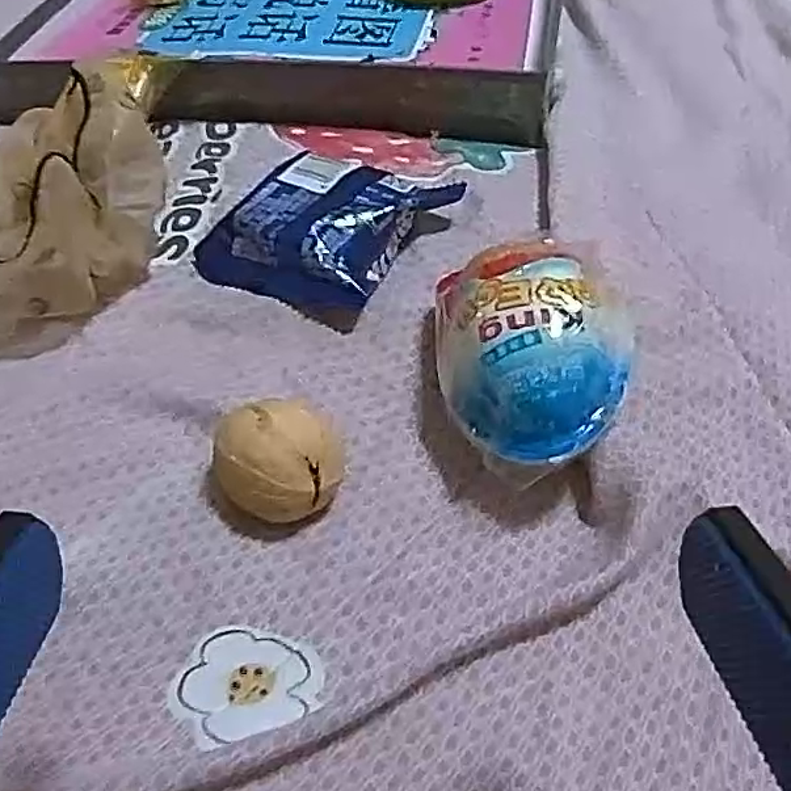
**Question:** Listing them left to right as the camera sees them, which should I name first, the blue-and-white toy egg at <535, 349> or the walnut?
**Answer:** the walnut

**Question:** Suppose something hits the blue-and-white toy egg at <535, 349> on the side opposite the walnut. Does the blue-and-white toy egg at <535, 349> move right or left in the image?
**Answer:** left

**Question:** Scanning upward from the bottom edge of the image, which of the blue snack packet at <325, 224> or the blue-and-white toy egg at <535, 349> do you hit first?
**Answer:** the blue-and-white toy egg

